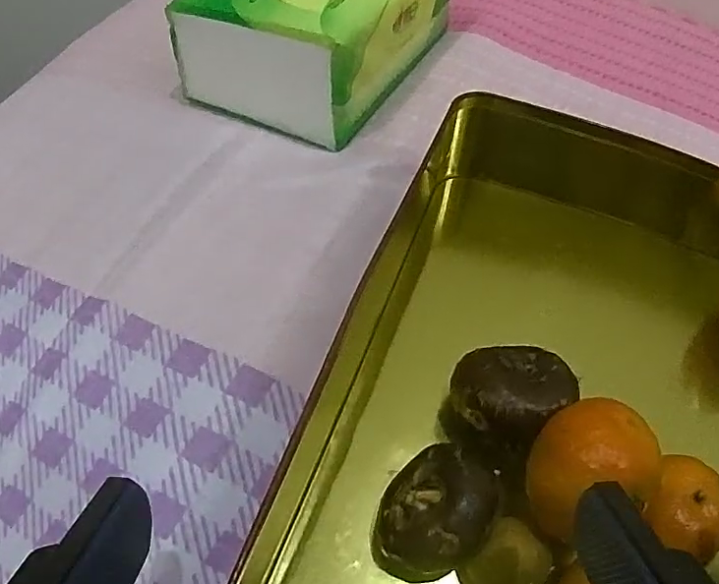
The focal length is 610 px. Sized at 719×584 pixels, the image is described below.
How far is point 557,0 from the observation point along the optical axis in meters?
0.386

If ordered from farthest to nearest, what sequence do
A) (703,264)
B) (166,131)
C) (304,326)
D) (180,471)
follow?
(166,131), (703,264), (304,326), (180,471)

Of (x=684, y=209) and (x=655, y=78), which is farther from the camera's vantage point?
(x=655, y=78)

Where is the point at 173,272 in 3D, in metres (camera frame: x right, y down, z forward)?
(-0.074, -0.008, 0.234)

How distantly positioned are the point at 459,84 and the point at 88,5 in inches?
22.61

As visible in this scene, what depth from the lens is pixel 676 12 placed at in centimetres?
38.9

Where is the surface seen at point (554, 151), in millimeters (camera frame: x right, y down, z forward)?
(81, -59, 241)

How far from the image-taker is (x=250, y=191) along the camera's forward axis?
26.2cm

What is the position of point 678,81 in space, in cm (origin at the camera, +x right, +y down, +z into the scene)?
(20.5, -13.9, 33.6)

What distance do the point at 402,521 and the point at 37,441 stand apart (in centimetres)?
13.3

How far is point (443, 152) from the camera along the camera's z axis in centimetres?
23.0

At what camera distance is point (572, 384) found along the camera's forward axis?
0.596 ft

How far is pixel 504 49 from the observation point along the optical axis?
338 mm

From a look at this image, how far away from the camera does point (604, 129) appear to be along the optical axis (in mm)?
227

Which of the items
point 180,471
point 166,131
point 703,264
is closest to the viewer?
point 180,471

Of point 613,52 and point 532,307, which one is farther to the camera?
point 613,52

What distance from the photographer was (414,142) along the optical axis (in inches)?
11.16

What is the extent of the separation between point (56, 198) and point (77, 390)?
0.110m

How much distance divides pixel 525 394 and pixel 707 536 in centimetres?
7.4

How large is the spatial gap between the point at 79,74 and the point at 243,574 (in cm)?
31.7

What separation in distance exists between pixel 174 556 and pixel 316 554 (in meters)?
0.045

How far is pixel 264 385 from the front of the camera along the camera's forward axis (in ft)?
0.669

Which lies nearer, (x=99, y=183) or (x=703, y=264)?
(x=703, y=264)
